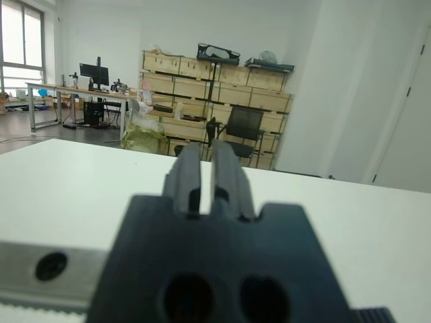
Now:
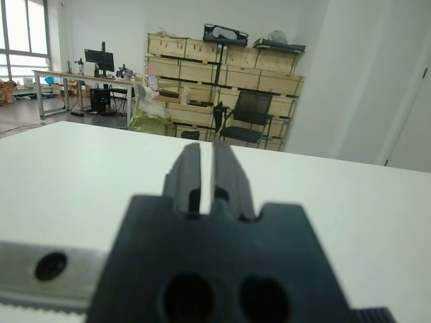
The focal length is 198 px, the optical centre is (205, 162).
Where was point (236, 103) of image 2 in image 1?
[229, 118]
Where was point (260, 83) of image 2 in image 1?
[251, 100]
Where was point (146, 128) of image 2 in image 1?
[139, 142]
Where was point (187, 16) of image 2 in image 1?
[182, 35]
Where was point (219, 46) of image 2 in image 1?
[212, 64]
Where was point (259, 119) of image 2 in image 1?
[251, 134]
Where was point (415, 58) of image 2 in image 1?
[399, 78]
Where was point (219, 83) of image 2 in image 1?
[212, 99]
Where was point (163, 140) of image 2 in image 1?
[154, 158]
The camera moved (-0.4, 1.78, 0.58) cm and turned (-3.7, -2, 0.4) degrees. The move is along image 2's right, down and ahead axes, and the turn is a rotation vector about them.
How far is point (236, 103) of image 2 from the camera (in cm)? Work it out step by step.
Same point in image 1: (229, 118)
Lens distortion: small
Corrected for the turn = (229, 118) rotated by (3.7, 2, -0.4) degrees = (236, 104)
Parallax in y = 104 - 103 = 1 px, too small to triangulate
Depth by eye ≈ 253.4 cm
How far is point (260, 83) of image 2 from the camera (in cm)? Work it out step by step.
Same point in image 1: (251, 100)
Lens distortion: small
Corrected for the turn = (251, 100) rotated by (3.7, 2, -0.4) degrees = (259, 85)
Parallax in y = 85 - 83 = 2 px, too small to triangulate
Depth by eye ≈ 256.3 cm
